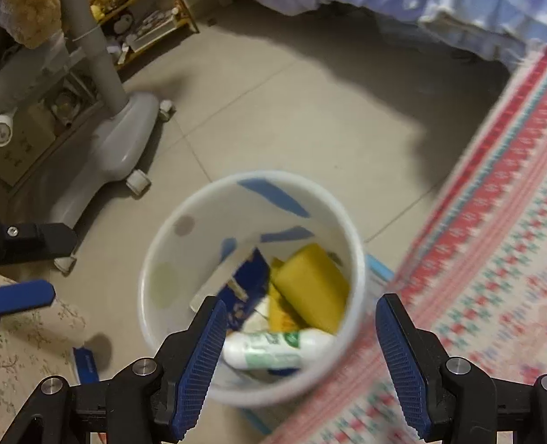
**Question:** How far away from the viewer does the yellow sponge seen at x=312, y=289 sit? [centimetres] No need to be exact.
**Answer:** approx. 28 centimetres

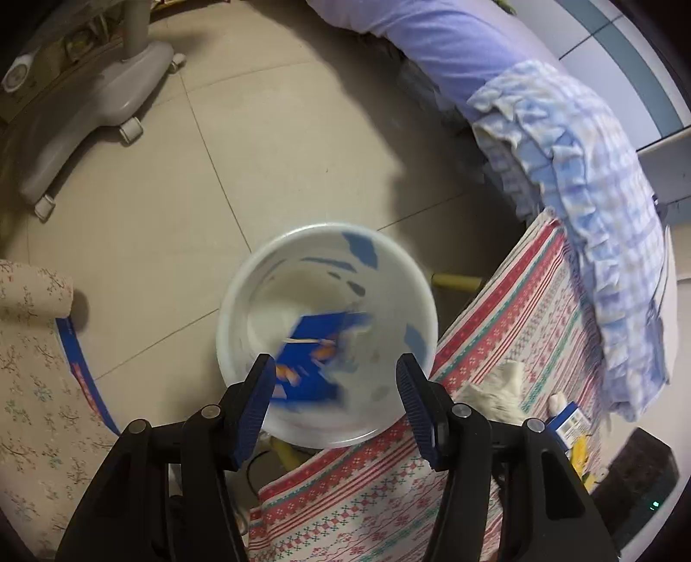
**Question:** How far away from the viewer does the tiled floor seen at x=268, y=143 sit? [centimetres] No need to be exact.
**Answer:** approx. 50 centimetres

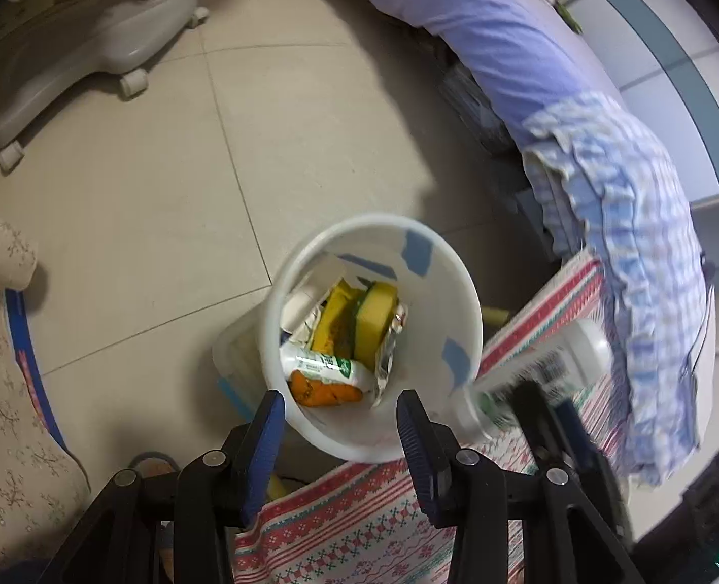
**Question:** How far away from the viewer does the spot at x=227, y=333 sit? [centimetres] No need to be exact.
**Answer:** approx. 33 centimetres

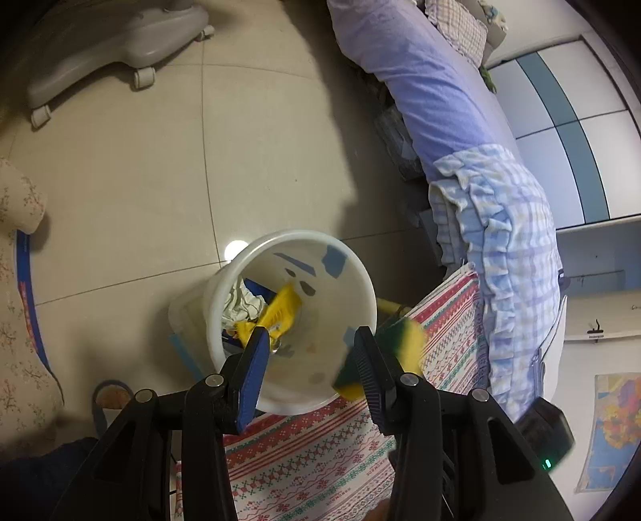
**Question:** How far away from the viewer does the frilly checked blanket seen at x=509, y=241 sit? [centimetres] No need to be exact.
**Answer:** approx. 35 centimetres

